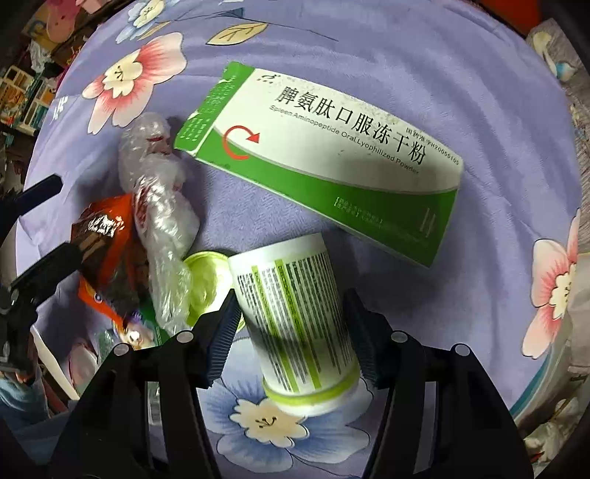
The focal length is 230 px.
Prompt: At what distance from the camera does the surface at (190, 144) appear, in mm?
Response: 110 millimeters

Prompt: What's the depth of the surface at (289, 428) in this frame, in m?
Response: 0.135 meters

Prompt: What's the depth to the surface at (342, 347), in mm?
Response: 90 millimeters

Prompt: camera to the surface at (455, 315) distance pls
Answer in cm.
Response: 12.5 centimeters

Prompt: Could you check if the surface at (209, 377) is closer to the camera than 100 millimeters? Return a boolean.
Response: true

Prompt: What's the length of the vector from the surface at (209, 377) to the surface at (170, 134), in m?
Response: 0.169 meters

